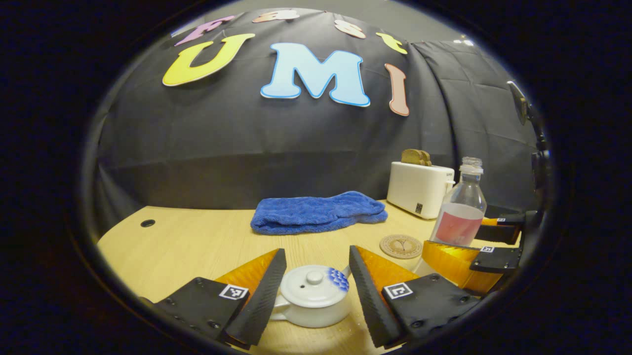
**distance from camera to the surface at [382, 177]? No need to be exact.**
approximately 0.59 metres

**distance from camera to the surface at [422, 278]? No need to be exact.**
approximately 0.06 metres

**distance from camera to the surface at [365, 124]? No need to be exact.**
approximately 0.52 metres

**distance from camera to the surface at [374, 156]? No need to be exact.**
approximately 0.56 metres

